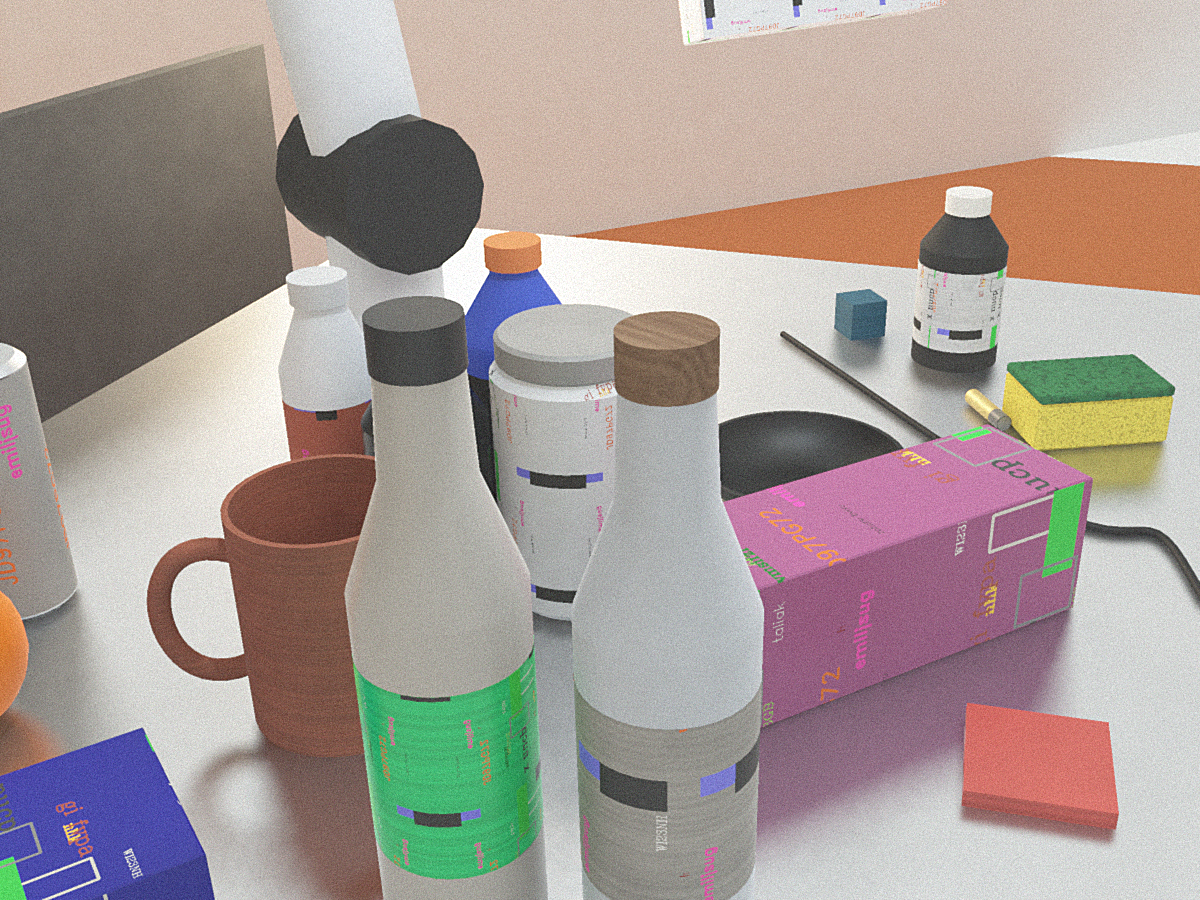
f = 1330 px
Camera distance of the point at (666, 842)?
0.417m
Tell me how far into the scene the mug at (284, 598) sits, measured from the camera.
0.535m
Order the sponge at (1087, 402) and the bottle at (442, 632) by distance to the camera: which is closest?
The bottle
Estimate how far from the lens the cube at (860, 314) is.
0.975m
